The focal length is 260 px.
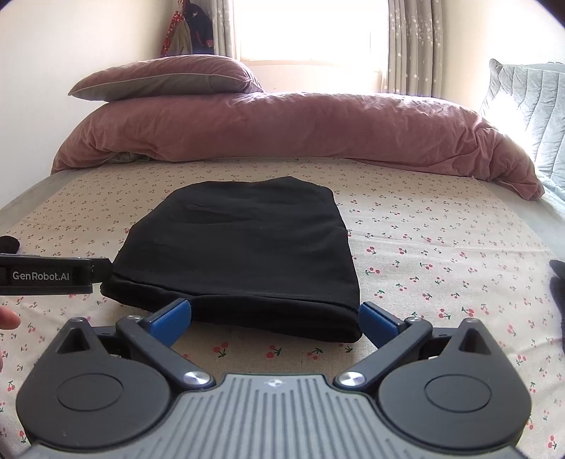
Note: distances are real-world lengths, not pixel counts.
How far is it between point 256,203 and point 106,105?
683 mm

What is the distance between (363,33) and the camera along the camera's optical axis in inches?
64.13

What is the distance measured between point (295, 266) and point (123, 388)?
17.5cm

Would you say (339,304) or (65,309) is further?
(65,309)

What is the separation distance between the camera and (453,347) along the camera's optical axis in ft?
0.200

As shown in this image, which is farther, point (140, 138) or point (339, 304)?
point (140, 138)

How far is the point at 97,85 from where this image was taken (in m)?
0.570

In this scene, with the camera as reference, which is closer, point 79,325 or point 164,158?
point 79,325

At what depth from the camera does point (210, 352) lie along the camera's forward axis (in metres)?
0.182

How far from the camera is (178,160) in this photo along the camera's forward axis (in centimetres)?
58.9

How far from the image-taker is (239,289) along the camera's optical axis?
0.186 m

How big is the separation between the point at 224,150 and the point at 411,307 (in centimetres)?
49.8

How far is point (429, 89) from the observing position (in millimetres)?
1684

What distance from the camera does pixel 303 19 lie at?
5.451 feet

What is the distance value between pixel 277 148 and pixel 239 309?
0.471 meters

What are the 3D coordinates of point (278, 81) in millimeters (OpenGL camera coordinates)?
(36, 1386, -1984)

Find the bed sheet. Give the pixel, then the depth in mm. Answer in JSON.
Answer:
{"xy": [442, 248], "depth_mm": 310}

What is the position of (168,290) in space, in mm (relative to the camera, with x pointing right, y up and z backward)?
(-75, -35, -175)
